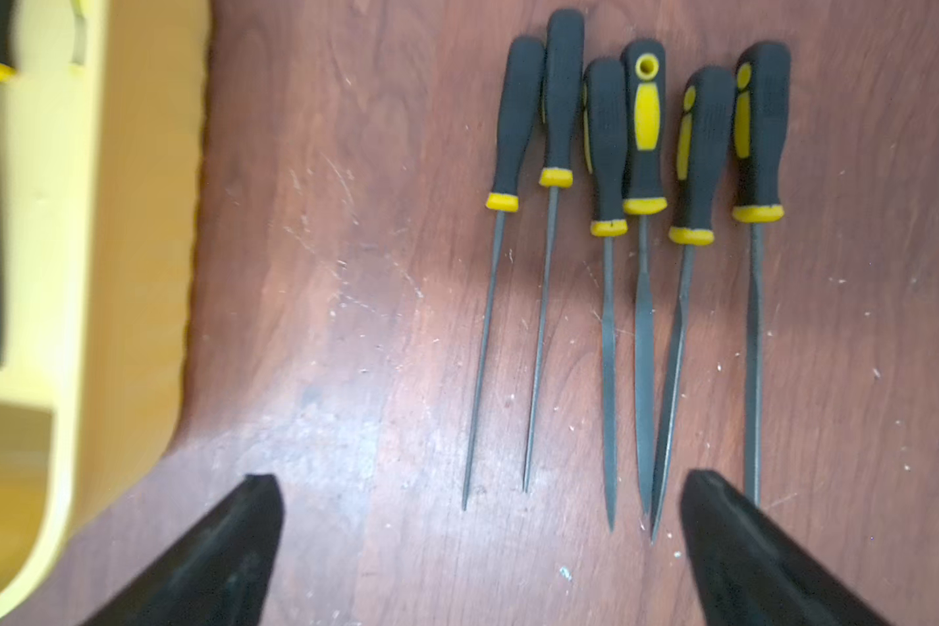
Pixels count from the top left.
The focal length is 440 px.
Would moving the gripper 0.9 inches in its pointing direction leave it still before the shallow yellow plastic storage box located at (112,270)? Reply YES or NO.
YES
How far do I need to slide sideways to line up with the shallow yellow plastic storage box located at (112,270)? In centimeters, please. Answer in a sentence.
In the left-right direction, the shallow yellow plastic storage box located at (112,270) is displaced from the claw by 11 centimeters to the left.
